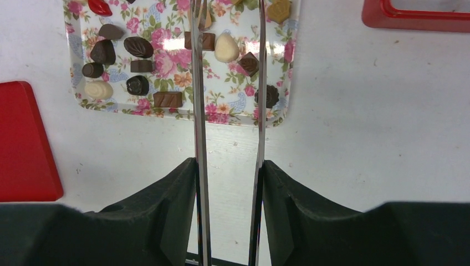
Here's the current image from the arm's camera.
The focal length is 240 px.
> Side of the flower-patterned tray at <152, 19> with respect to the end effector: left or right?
Left.
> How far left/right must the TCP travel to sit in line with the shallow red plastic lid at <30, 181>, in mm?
350 millimeters to the left.
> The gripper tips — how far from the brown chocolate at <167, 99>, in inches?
7.5 inches.
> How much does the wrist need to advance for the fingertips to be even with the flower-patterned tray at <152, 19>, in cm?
22.0 centimeters.
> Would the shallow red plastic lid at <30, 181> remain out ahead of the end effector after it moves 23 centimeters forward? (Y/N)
N.
